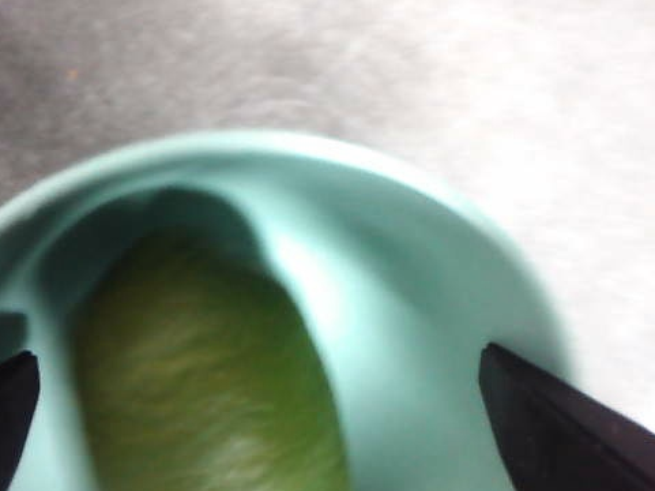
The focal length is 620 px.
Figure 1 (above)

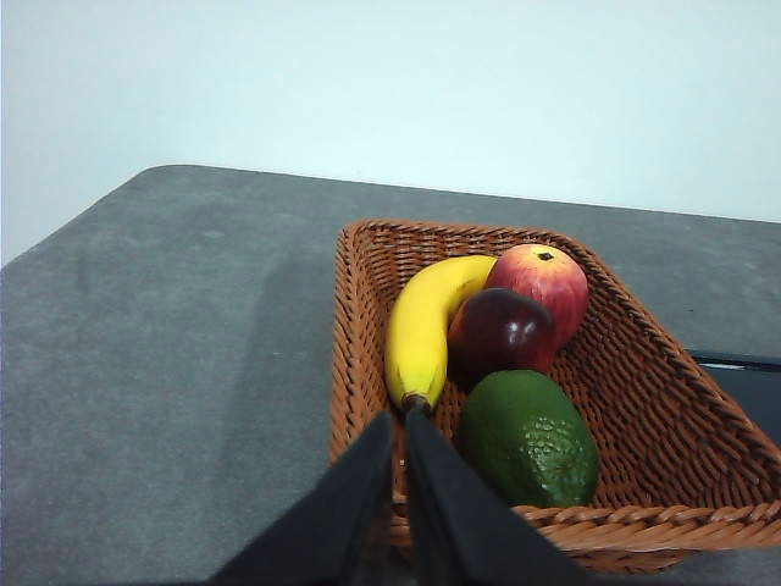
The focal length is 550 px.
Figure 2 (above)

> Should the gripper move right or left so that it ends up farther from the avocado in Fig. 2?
Left.
